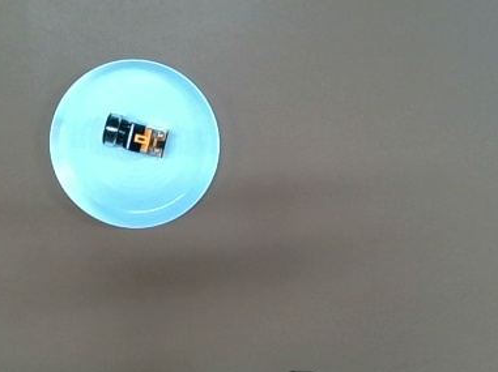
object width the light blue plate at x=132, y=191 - 7.2 in
